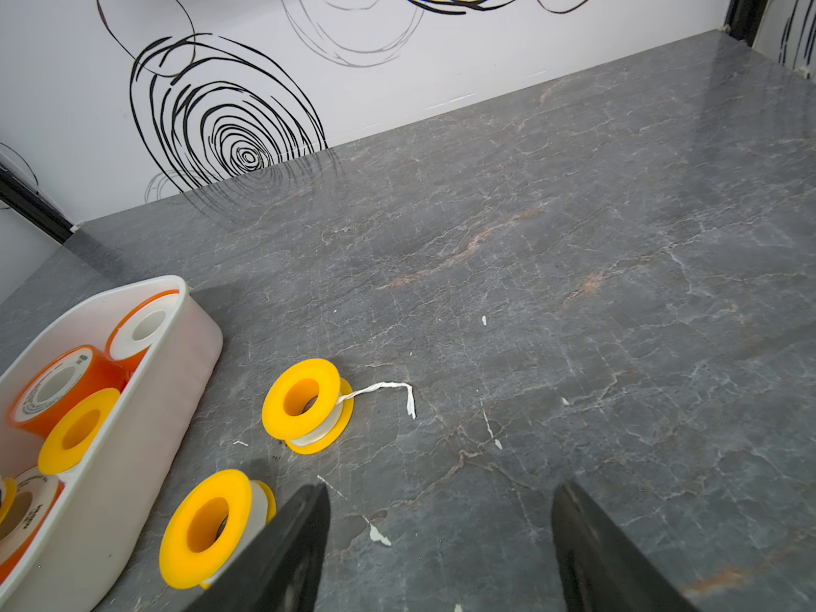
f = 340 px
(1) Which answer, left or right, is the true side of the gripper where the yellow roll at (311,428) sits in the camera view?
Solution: left
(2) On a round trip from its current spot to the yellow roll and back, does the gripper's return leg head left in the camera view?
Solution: no
